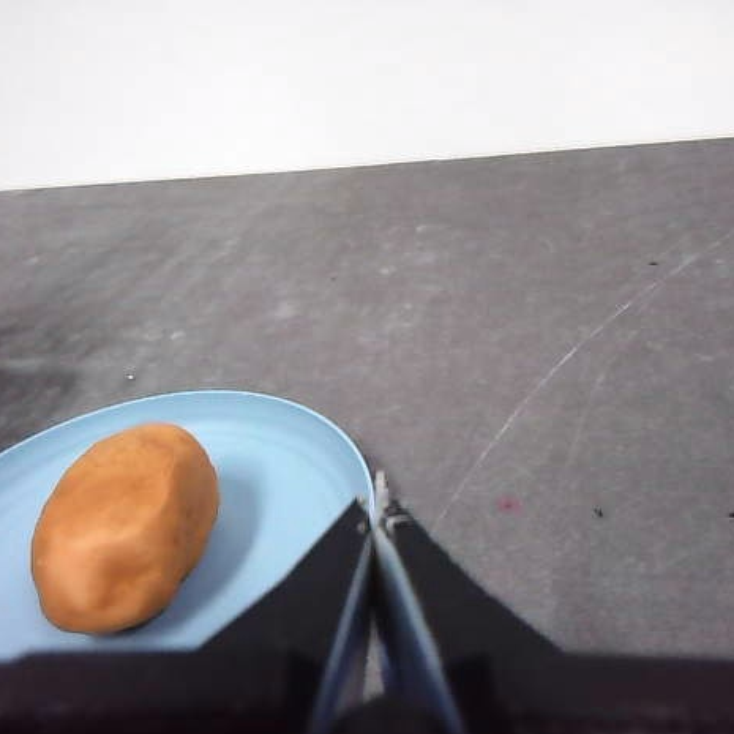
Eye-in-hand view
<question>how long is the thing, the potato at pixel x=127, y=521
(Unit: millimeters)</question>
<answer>Approx. 83 millimetres.</answer>
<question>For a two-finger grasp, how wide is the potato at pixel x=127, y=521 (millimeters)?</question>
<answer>Approx. 57 millimetres.</answer>
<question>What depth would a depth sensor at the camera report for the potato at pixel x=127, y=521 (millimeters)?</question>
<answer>Approx. 245 millimetres.</answer>
